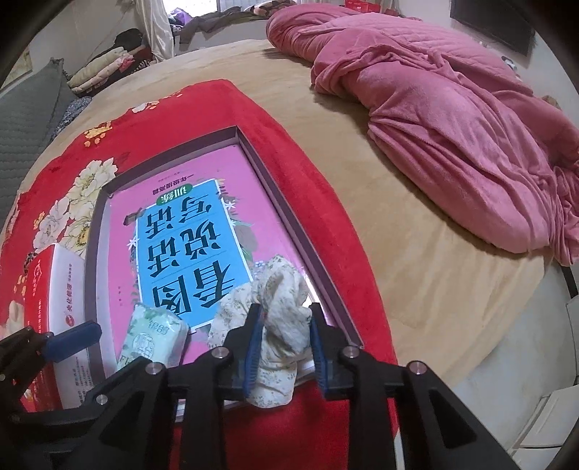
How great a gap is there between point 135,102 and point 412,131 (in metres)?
0.814

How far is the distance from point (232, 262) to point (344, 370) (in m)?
0.149

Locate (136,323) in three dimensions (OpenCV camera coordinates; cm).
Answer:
(-12.1, 5.7, 14.3)

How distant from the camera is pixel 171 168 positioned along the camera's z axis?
0.268 m

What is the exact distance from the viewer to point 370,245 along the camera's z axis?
218 millimetres

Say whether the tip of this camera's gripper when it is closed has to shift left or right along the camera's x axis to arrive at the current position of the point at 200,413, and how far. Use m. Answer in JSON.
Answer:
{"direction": "left", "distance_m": 0.026}

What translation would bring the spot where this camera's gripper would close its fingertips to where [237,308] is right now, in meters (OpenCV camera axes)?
(-0.035, 0.002, 0.019)

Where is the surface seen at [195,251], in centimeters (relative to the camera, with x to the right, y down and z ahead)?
(-9.0, -0.1, 20.5)

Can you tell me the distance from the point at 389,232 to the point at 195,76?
2.726ft

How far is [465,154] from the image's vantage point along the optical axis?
187 millimetres

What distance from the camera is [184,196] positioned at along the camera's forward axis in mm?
244

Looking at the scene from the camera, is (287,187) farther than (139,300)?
Yes

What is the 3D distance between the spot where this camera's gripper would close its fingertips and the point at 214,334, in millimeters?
62

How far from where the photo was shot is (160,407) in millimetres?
50

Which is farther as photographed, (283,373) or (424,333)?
(424,333)

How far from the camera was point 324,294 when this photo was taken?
0.554 feet

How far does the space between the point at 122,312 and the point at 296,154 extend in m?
0.278

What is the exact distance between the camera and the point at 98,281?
18.4 cm

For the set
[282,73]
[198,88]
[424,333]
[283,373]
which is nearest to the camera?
[283,373]

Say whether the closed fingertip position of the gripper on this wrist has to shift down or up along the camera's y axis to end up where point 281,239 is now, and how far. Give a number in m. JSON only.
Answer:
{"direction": "up", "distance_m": 0.049}

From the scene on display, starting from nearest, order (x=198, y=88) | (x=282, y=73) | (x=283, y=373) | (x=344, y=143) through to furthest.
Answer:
(x=283, y=373)
(x=344, y=143)
(x=198, y=88)
(x=282, y=73)

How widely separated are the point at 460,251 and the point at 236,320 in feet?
0.861

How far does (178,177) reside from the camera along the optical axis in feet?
0.853

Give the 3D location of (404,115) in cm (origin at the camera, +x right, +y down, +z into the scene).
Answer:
(15.5, -18.1, 22.2)

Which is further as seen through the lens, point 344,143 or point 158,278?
point 344,143

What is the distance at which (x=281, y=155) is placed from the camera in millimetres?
269

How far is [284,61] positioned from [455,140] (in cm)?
72.9
